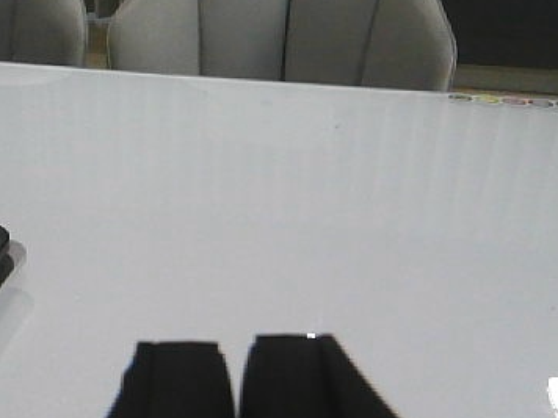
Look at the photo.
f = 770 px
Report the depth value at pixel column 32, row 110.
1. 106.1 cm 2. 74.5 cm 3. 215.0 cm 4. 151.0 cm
2. 74.5 cm
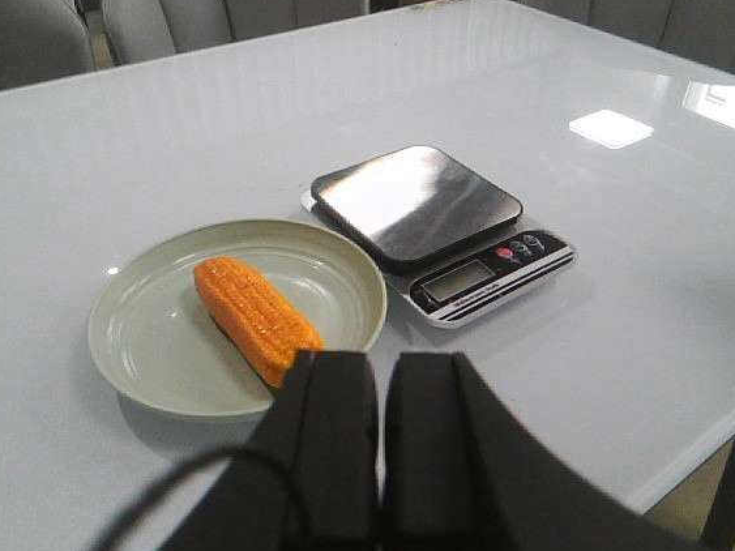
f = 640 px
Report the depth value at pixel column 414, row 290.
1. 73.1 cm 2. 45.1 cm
2. 45.1 cm
